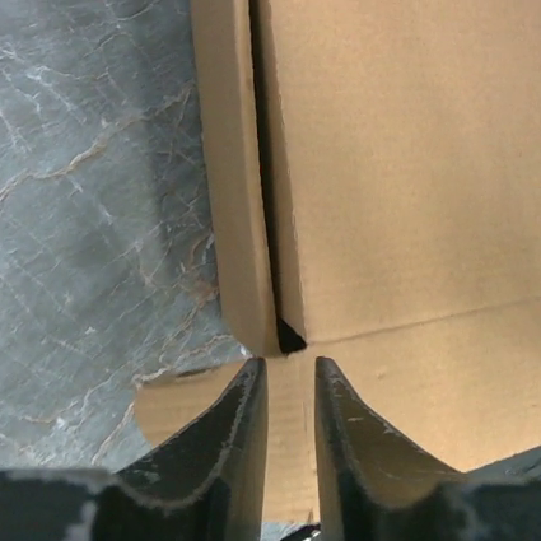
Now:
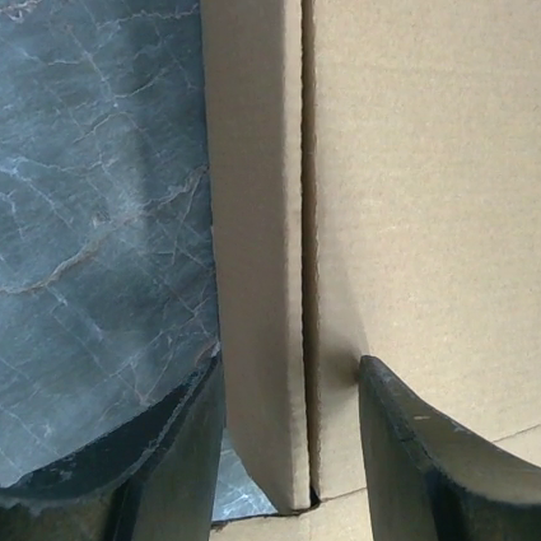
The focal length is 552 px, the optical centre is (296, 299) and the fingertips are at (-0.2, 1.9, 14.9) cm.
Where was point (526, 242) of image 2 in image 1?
[483, 116]
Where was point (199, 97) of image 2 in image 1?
[187, 21]
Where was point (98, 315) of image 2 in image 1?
[108, 202]
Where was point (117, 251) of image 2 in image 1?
[122, 148]
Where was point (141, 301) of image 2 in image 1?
[144, 193]
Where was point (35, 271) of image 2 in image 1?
[55, 161]
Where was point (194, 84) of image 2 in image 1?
[182, 11]
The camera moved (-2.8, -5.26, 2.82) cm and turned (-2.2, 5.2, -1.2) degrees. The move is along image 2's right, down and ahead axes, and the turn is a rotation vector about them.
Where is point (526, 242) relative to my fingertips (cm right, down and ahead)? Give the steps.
Match in image 1: (483, 116)
Lens distortion: small
With the camera's turn undone = (483, 116) rotated by (2.2, -5.2, 1.2) degrees = (435, 101)
Parallax in y = 101 - 242 = -141 px
Pixels from centre = 101 - 299 = -198 px
Depth = (focal length × move down - pixels from centre × move ahead) / parallax = (552 × (-5.26) - (-198) × 2.82) / (-141) = (-2903.52 - (-558.36)) / (-141) = -2345.16 / (-141) = 16.6 cm
Right of the camera = (x - centre x) × depth / focal length = (526 - 296) × 16.6 / 552 = 6.9 cm
Down from the camera = (y - centre y) × depth / focal length = (242 - 299) × 16.6 / 552 = -1.7 cm
From the fingertips = (right, down, depth) - fingertips = (6.9, -1.7, 16.6) - (-0.2, 1.9, 14.9) = (7.1, -3.6, 1.7) cm
If I closed now, would that point be between the fingertips? no
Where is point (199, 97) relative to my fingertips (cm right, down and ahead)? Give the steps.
Match in image 1: (187, 21)
Lens distortion: small
With the camera's turn undone = (187, 21) rotated by (2.2, -5.2, 1.2) degrees = (137, -16)
Parallax in y = -16 - 97 = -113 px
Pixels from centre = -16 - 299 = -315 px
Depth = (focal length × move down - pixels from centre × move ahead) / parallax = (552 × (-5.26) - (-315) × 2.82) / (-113) = (-2903.52 - (-888.3)) / (-113) = -2015.22 / (-113) = 17.8 cm
Right of the camera = (x - centre x) × depth / focal length = (199 - 296) × 17.8 / 552 = -3.1 cm
Down from the camera = (y - centre y) × depth / focal length = (97 - 299) × 17.8 / 552 = -6.5 cm
From the fingertips = (right, down, depth) - fingertips = (-3.1, -6.5, 17.8) - (-0.2, 1.9, 14.9) = (-2.9, -8.4, 2.9) cm
If I closed now, would that point be between the fingertips? no
